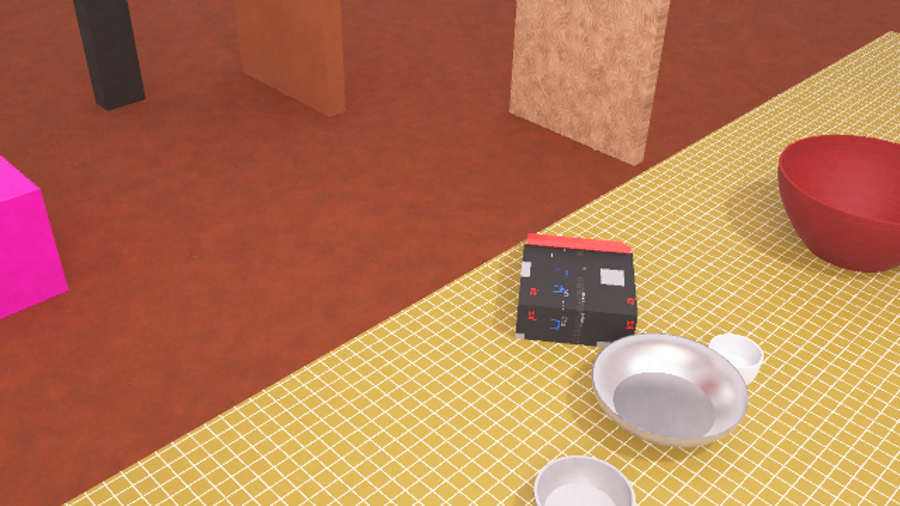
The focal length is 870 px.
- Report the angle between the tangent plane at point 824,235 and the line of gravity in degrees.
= 26
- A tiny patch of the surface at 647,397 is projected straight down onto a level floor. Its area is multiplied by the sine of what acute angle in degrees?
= 90
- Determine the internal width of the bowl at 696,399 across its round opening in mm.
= 109
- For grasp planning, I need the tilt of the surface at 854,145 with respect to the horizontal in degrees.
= 81
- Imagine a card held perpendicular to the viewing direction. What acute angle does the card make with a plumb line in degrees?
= 34
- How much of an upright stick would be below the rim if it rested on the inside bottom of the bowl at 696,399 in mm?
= 23
